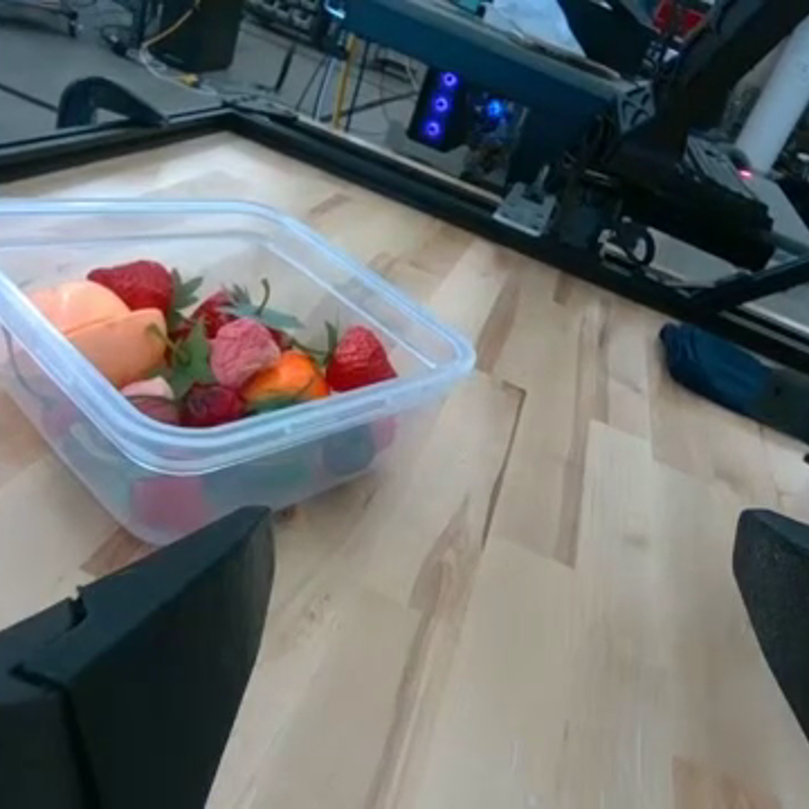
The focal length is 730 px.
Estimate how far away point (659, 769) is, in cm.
26.5
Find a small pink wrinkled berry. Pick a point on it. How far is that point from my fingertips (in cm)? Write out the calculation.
Where the fingertips would meet: at (509, 538), depth ≈ 11.0 cm
Small pink wrinkled berry: at (243, 347), depth ≈ 31.6 cm
Ahead = object depth − fingertip depth = 31.6 − 11.0 = 20.6 cm
Right of the fingertips ≈ -9.6 cm
Down from the fingertips ≈ -4.7 cm
Distance = √(ahead² + right² + down²) = √(20.6² + (-9.6)² + (-4.7)²) = 23.2 cm
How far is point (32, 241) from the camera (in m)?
0.31
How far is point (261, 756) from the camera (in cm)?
22.1
